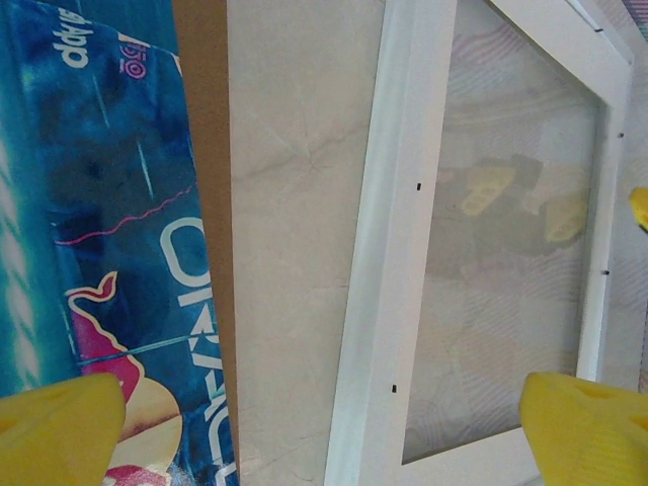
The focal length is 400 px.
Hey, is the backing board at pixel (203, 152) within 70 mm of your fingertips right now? No
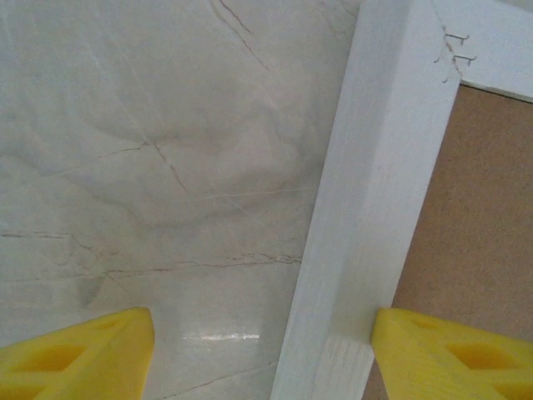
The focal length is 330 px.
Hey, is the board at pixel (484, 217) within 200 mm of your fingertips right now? Yes
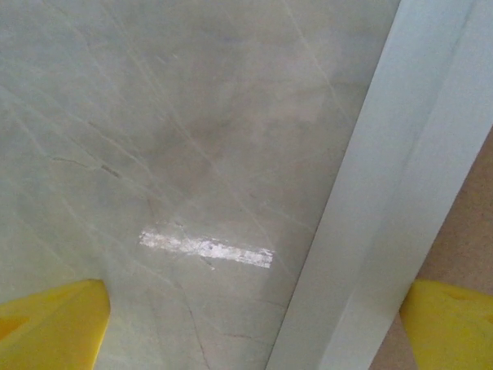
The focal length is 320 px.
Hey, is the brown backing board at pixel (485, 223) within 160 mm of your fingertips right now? Yes
